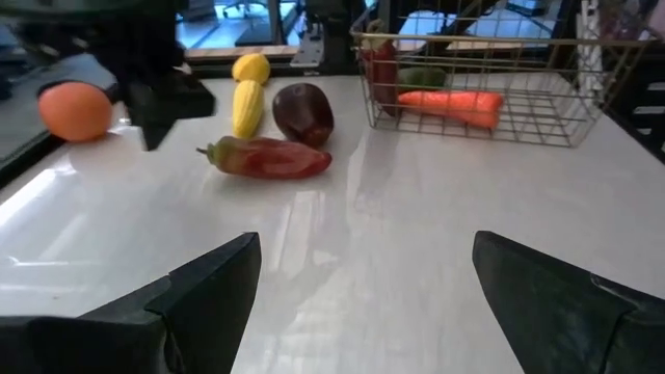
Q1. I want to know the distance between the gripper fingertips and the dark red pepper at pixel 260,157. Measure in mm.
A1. It's 260 millimetres.

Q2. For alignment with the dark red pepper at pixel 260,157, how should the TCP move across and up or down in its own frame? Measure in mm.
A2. Shift 89 millimetres to the left and 32 millimetres down.

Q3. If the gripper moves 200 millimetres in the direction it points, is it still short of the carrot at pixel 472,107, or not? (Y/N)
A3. Y

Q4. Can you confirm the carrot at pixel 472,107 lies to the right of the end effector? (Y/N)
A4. Y

